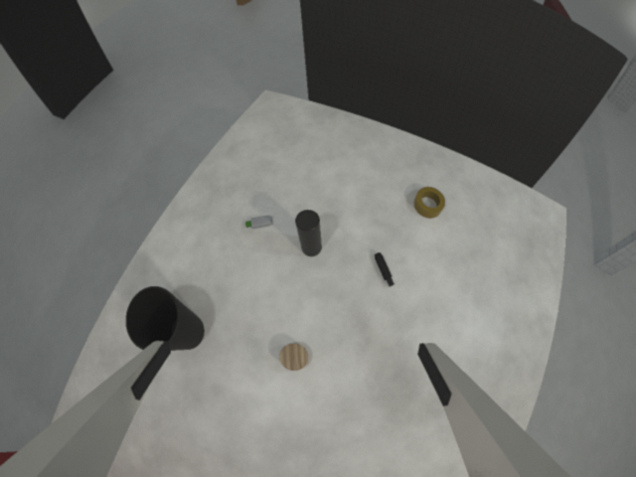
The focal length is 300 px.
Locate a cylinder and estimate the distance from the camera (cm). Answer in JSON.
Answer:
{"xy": [309, 232], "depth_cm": 37.9}

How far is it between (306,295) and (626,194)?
85.70 inches

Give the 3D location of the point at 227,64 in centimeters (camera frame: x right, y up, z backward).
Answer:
(-60.9, 116.8, -172.9)

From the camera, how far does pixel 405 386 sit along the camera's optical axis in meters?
0.369

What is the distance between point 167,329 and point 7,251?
77.29 inches

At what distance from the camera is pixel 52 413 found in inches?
33.05

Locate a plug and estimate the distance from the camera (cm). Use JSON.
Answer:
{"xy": [384, 268], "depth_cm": 43.1}

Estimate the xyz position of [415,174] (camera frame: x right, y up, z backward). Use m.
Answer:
(0.175, 0.115, -0.514)

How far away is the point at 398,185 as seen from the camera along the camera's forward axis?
19.89 inches

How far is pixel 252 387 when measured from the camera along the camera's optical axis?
37.8cm

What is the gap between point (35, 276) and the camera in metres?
1.134

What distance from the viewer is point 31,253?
119.5cm

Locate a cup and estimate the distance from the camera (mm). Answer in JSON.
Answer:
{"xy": [160, 320], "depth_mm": 384}

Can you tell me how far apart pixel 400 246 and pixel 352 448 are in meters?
0.306

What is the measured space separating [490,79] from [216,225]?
65.4 centimetres

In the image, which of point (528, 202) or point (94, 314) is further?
point (94, 314)

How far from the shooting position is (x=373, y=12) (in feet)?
1.757

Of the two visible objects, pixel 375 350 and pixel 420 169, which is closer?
pixel 375 350

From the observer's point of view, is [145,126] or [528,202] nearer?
[528,202]

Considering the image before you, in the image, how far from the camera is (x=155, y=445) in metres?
0.335
